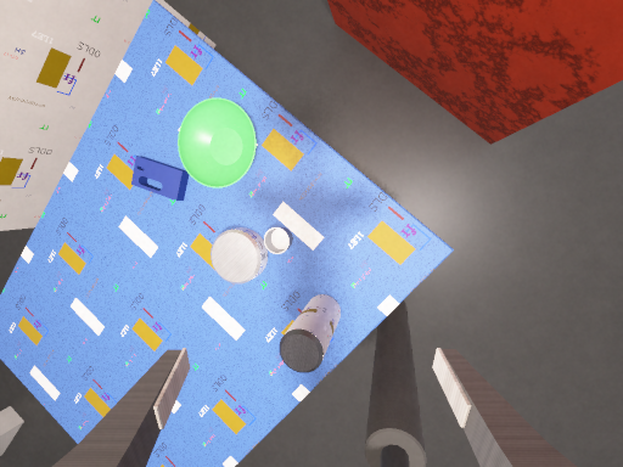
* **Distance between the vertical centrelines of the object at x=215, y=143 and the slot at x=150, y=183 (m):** 0.143 metres
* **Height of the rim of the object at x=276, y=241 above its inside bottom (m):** 0.021 metres
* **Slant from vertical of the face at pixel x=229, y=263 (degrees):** 90°
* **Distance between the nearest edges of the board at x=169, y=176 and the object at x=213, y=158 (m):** 0.019 metres
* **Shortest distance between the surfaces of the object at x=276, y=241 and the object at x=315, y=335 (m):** 0.083 metres
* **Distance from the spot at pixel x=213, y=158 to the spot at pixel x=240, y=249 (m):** 0.154 metres
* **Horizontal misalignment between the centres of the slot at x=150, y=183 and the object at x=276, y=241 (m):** 0.238 metres
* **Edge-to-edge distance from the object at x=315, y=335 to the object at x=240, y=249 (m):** 0.088 metres
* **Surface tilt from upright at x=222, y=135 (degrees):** 89°
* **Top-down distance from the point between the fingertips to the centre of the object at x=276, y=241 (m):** 0.140 metres
